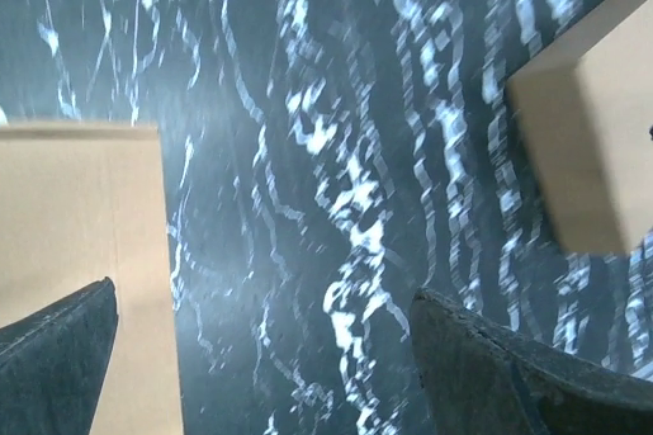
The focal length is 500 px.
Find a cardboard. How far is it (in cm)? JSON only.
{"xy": [588, 98], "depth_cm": 38.0}
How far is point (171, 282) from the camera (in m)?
0.29
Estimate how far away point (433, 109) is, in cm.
38.3
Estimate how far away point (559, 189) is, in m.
0.44
